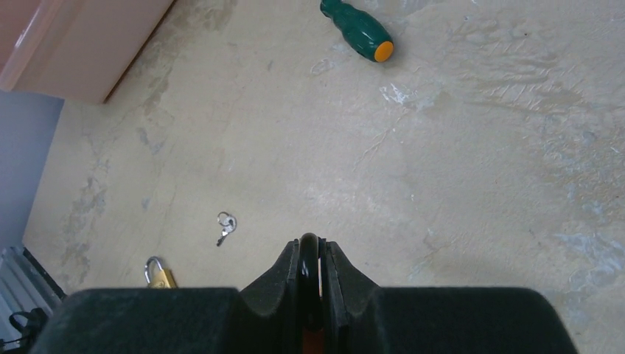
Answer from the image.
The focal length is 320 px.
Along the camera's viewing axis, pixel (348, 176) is 25.9 cm out.
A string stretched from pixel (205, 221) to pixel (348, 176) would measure 16.9 cm.
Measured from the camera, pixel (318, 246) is 12.3 cm away.
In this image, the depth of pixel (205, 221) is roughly 33.6 cm.
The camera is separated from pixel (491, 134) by 21.0 cm.
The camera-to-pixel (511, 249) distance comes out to 19.4 cm.
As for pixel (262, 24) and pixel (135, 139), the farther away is pixel (135, 139).
